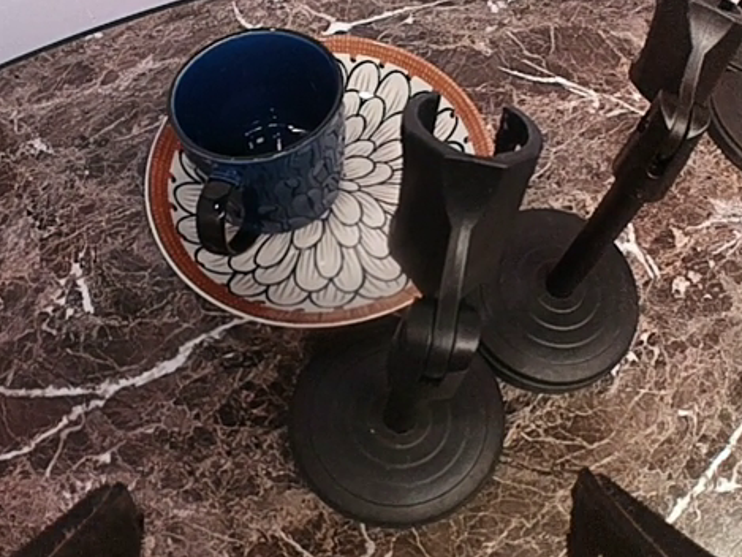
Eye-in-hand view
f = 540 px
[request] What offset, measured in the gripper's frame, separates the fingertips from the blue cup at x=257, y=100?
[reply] The fingertips need to go 5.2 centimetres left, 3.1 centimetres up and 24.7 centimetres forward.
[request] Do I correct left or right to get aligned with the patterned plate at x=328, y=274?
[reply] The patterned plate at x=328, y=274? left.
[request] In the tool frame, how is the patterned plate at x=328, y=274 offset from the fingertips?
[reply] In the end effector's own frame, reaching the patterned plate at x=328, y=274 takes a move of 1.1 centimetres left, 5.9 centimetres down and 20.5 centimetres forward.
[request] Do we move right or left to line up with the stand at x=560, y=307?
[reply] Right, that's it.
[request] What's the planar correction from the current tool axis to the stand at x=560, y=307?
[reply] The sideways and vertical offset from the gripper's axis to the stand at x=560, y=307 is 11.7 centimetres right and 6.5 centimetres down.
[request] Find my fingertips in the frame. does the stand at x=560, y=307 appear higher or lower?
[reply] The stand at x=560, y=307 is higher in the frame.
